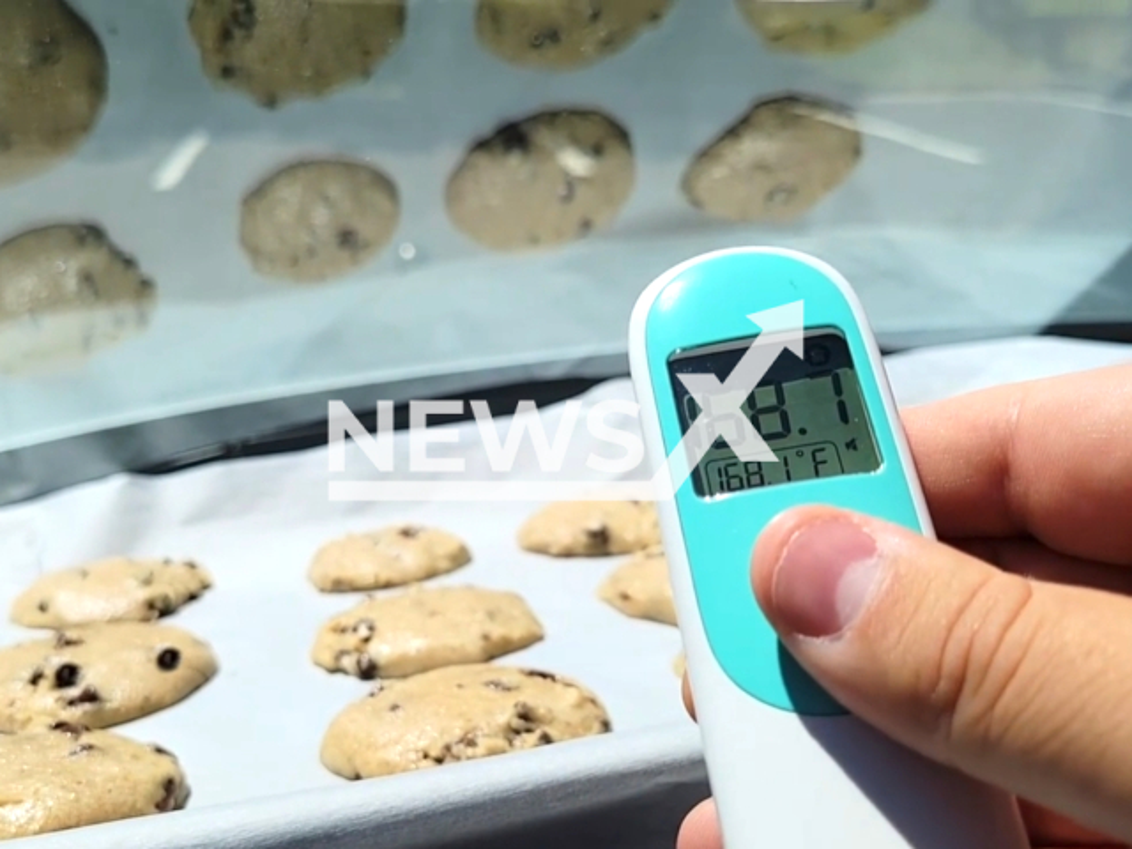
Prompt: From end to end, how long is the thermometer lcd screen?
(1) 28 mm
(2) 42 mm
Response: (1) 28 mm

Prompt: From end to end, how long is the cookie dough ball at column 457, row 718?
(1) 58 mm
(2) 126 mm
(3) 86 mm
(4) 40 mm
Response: (1) 58 mm

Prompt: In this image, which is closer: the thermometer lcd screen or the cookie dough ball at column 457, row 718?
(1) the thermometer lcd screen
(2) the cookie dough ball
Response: (1) the thermometer lcd screen

